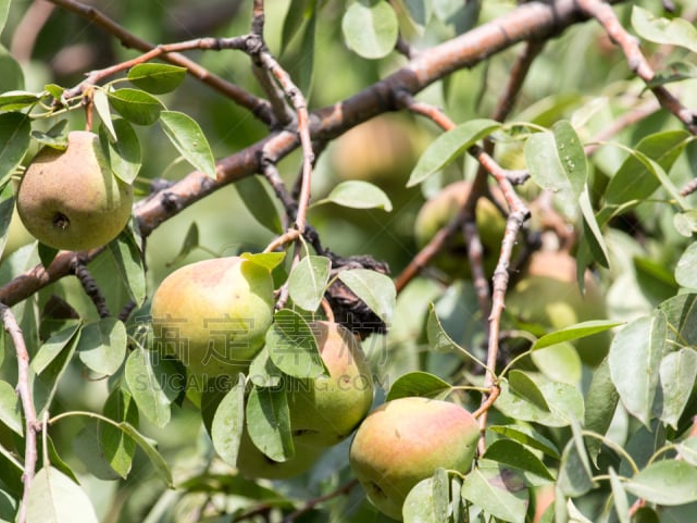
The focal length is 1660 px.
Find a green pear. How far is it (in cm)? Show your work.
Position in the image: (213, 319)
Edge pixels: (187, 388), (238, 257)
Size in the image = sqrt((238 - 187)**2 + (388 - 257)**2) = 141 px
Physical size ~ 7.0 cm
Distance = focal length * physical size / size in the image = 1660 * 7.0 / 141 = 82.4 cm
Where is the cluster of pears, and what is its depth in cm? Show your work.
Position in the image: (231, 341)
Edge pixels: (167, 276), (348, 435)
Size in the image = sqrt((348 - 167)**2 + (435 - 276)**2) = 241 px
Physical size ~ 12.1 cm
Distance = focal length * physical size / size in the image = 1660 * 12.1 / 241 = 83.3 cm
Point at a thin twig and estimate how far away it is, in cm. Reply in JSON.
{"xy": [26, 477], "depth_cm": 77.7}
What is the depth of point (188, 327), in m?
0.826
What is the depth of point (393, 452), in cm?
83.5
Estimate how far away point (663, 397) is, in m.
0.827
